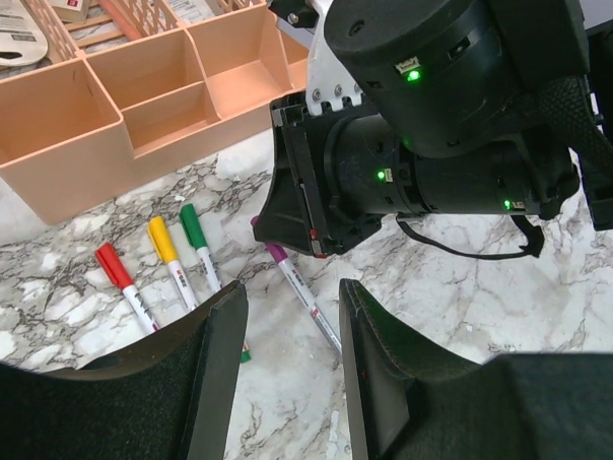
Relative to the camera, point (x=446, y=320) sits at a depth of 0.36 metres.
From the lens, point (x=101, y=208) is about 0.34 metres away.
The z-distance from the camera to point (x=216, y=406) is 0.10 metres.
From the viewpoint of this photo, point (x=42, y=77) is 0.28 metres away.
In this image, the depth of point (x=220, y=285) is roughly 0.32 metres.
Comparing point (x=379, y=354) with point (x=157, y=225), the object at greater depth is point (x=157, y=225).
